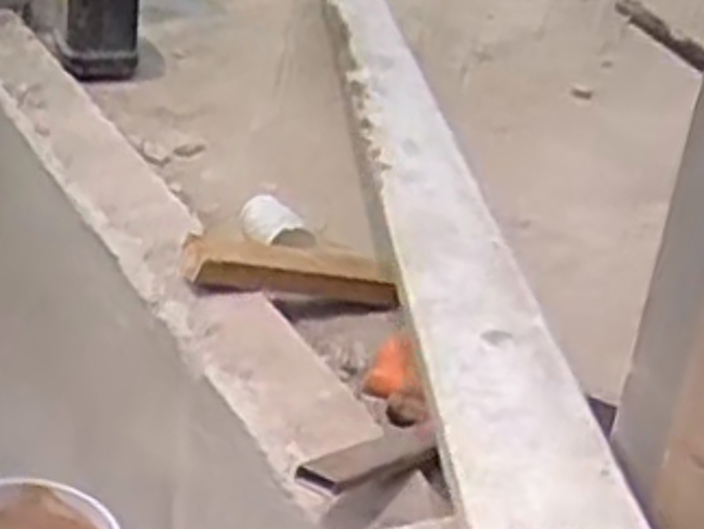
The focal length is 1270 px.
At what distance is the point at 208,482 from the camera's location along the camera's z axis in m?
1.171

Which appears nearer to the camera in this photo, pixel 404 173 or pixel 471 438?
pixel 471 438

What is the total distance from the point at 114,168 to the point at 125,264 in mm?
220

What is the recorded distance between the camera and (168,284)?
119.9 centimetres

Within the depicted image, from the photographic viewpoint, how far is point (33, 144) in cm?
147.7

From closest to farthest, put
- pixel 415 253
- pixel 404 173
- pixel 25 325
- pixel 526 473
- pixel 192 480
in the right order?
1. pixel 526 473
2. pixel 415 253
3. pixel 404 173
4. pixel 192 480
5. pixel 25 325

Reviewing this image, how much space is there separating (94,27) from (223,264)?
634 millimetres

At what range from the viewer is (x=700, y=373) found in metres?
0.549

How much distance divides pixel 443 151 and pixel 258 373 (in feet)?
0.825

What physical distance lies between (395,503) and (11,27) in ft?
3.166

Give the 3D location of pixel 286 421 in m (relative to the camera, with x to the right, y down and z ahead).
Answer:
(-0.055, 0.131, 1.062)

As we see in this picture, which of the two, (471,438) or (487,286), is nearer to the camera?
(471,438)

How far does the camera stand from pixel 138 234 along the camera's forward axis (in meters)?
1.314

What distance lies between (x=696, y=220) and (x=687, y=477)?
0.366ft

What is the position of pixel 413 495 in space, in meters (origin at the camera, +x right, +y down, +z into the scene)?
(0.048, 0.185, 1.019)

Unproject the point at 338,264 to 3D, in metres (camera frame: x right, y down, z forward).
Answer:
(-0.014, 0.000, 1.314)

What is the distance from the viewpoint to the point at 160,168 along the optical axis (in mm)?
1529

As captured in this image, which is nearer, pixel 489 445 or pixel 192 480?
pixel 489 445

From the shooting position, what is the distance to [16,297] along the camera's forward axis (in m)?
1.680

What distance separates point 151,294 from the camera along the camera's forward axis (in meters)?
1.212

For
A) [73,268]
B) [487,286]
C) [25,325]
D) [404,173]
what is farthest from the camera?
[25,325]

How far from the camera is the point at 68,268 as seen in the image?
4.964ft

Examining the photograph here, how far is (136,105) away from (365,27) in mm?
392
